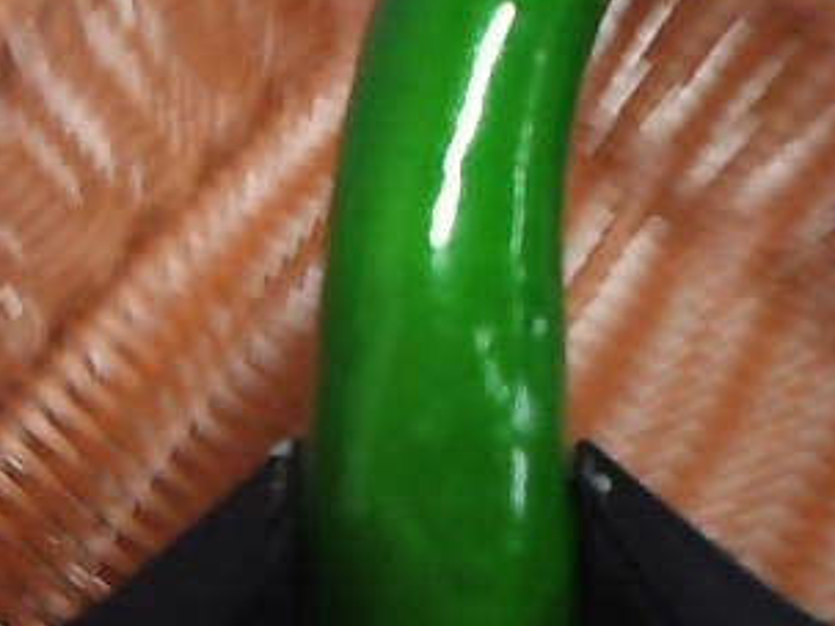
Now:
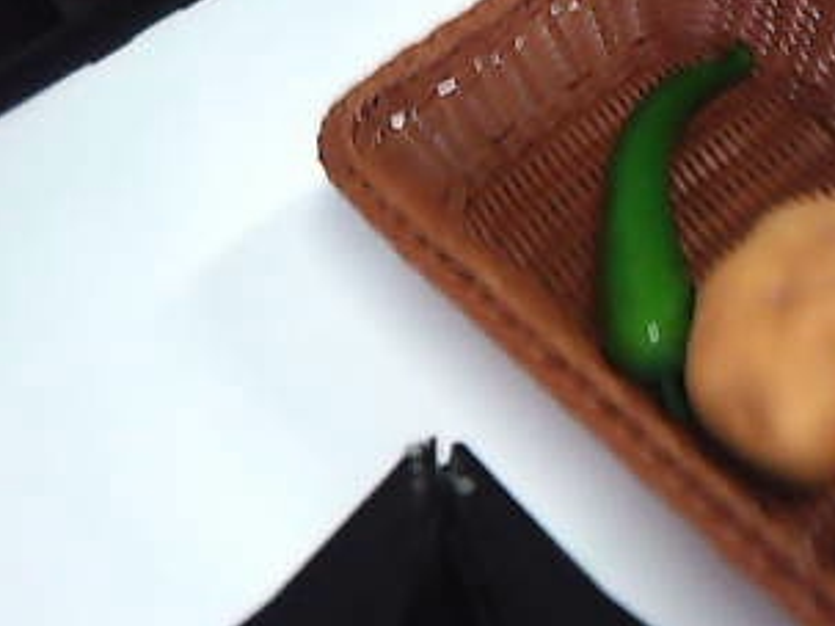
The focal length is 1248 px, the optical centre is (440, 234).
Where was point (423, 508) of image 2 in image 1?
on the gripper
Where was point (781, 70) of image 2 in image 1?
hidden
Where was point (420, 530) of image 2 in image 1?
on the gripper
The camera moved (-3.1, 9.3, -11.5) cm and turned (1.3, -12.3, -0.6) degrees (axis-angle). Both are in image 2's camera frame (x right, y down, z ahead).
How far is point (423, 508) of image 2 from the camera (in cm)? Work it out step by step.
In image 1: it moves with the camera, so can't triangulate
Depth by eye ≈ 11.2 cm
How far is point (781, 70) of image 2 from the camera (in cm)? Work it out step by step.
In image 1: hidden, so can't triangulate
Depth by eye ≈ 48.1 cm
